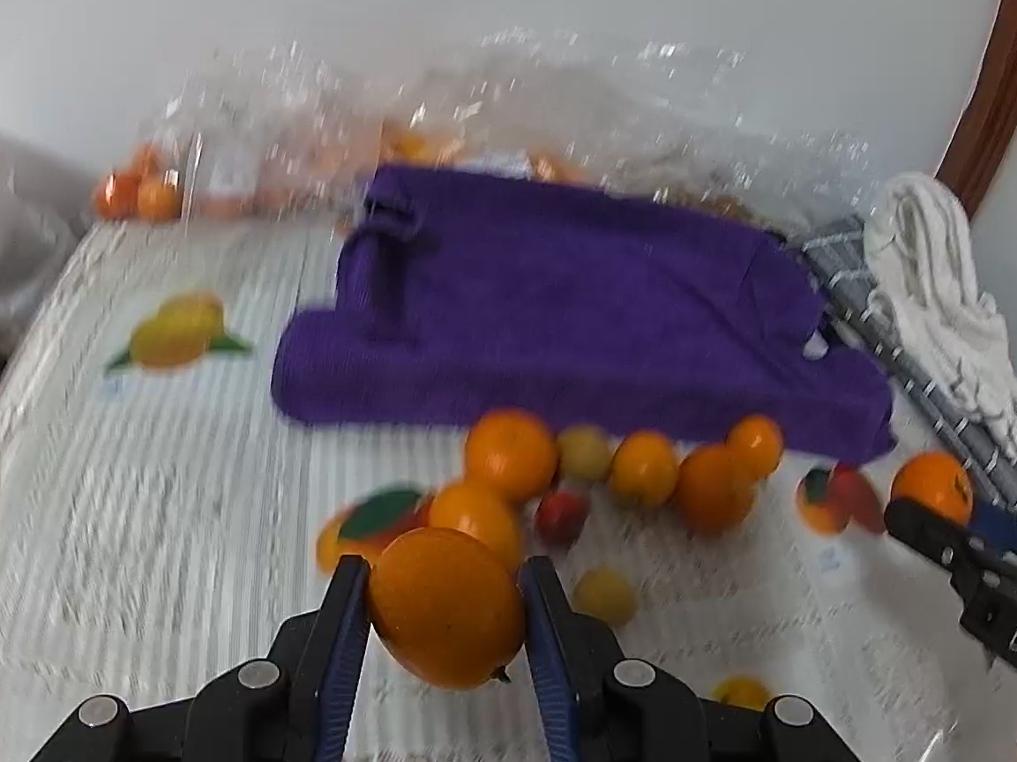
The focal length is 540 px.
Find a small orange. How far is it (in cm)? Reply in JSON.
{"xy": [508, 452], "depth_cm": 21.6}
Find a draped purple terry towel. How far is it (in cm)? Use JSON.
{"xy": [479, 293], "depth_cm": 31.8}
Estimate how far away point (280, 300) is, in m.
0.299
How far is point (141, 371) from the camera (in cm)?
25.4
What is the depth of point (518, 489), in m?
0.215
